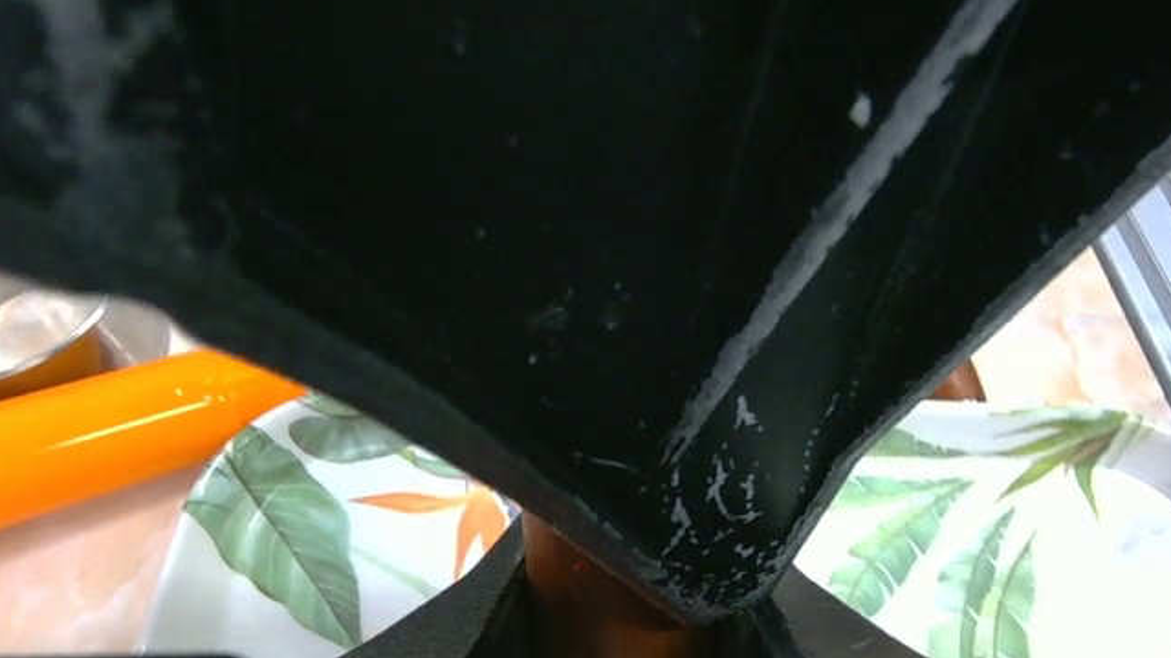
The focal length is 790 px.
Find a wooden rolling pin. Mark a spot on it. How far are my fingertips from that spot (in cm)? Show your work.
Where the fingertips would meet: at (640, 528), depth: about 14.9 cm
Wooden rolling pin: at (8, 460), depth: about 20.3 cm
Forward = object depth - fingertip depth = 20.3 - 14.9 = 5.4 cm
Right of the fingertips: about -16.4 cm
Down from the fingertips: about -1.0 cm
Distance = sqrt(forward^2 + right^2 + down^2) = sqrt(5.4^2 + (-16.4)^2 + (-1.0)^2) = 17.3 cm
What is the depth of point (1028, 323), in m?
0.293
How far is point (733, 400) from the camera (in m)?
0.066
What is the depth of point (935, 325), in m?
0.066
